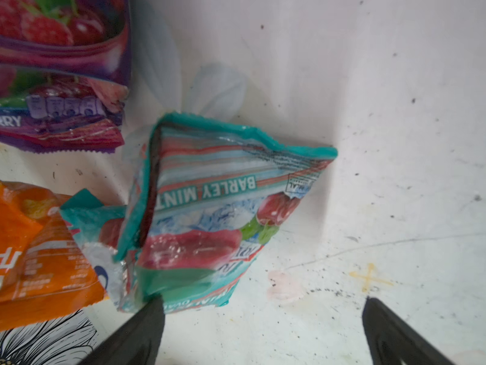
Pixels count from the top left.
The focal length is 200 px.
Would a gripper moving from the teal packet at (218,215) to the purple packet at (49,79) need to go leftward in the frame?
Yes

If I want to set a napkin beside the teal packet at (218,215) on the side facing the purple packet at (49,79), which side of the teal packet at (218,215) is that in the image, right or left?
Left

